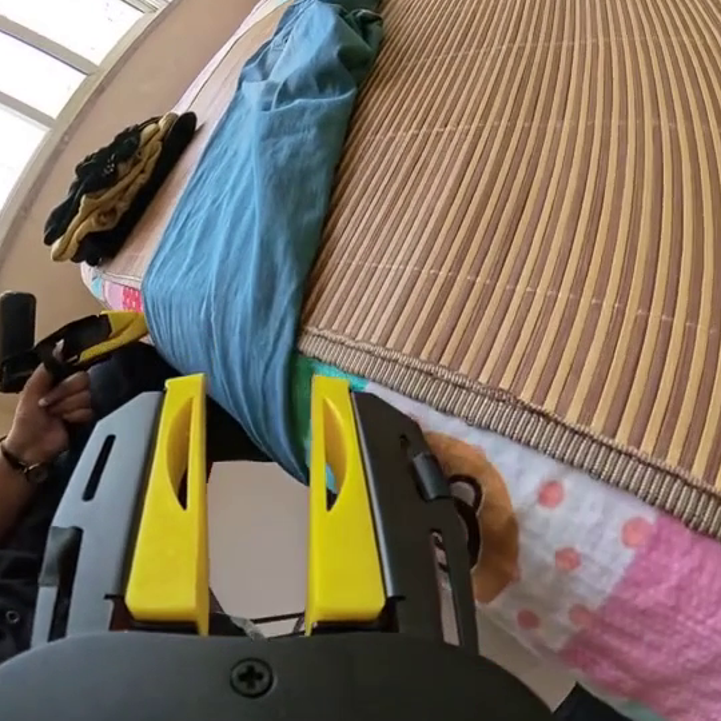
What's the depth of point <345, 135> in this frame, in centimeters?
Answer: Close to 23.7 centimeters.
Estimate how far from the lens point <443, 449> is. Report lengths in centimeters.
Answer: Looks like 12.6 centimeters.
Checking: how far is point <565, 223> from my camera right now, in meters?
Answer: It's roughly 0.127 meters from the lens.
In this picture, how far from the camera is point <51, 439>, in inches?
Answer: Looks like 11.1 inches.
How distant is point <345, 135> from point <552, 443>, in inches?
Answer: Straight line: 9.0 inches.
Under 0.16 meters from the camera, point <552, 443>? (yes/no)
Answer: yes
